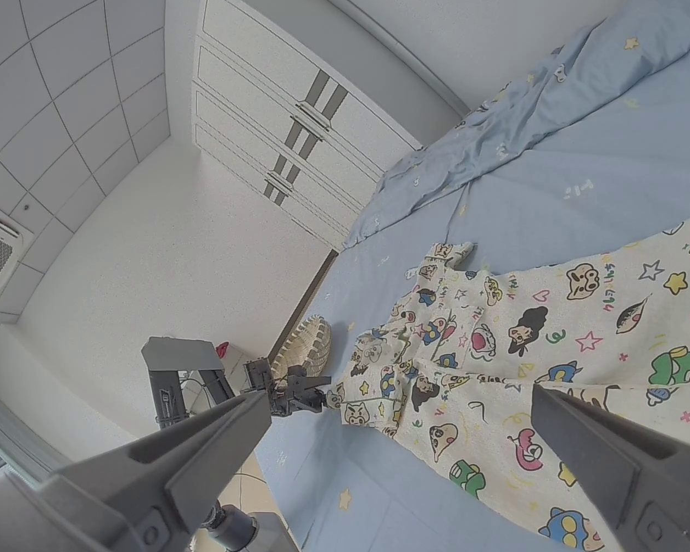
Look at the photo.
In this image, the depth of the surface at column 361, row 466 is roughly 41.5 cm.
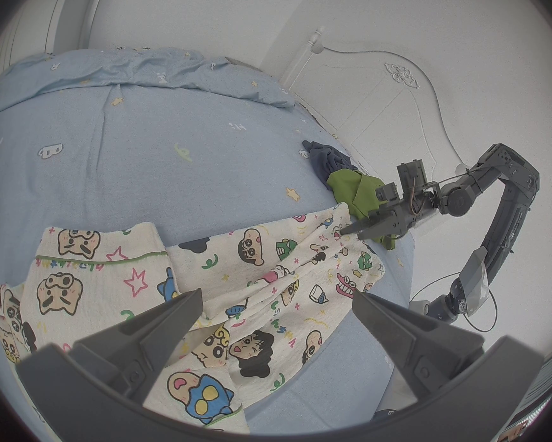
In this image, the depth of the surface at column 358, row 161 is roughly 88.3 cm.
